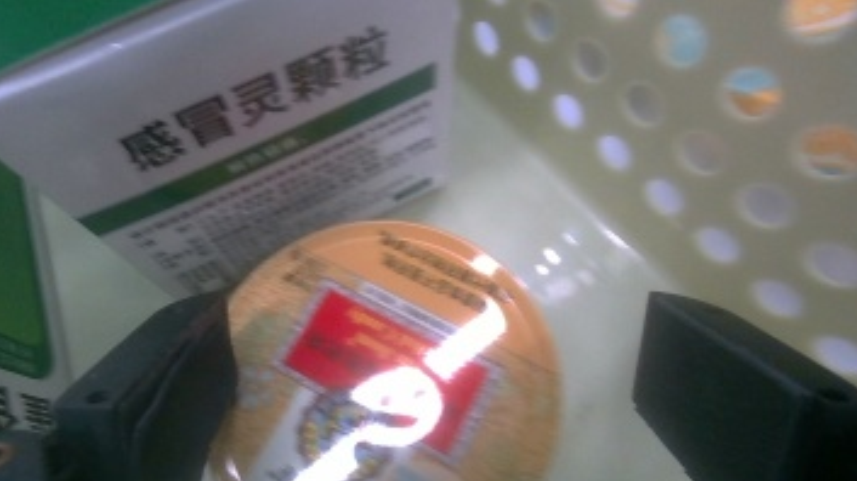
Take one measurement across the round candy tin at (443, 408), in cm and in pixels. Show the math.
True size ≈ 6.0 cm
Endpoints: (240, 383), (555, 423)
Size in the image = √((555 − 240)² + (423 − 383)²) = 318 px
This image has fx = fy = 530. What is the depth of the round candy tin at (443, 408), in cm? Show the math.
Depth = focal length × true size ÷ size in the image = 530 × 6.0 ÷ 318 = 10.0 cm
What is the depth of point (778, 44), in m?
0.08
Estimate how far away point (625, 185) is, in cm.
12.4
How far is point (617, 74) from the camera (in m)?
0.11
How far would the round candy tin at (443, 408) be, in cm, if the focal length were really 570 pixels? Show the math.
Depth = focal length × true size ÷ size in the image = 570 × 6.0 ÷ 318 = 10.8 cm
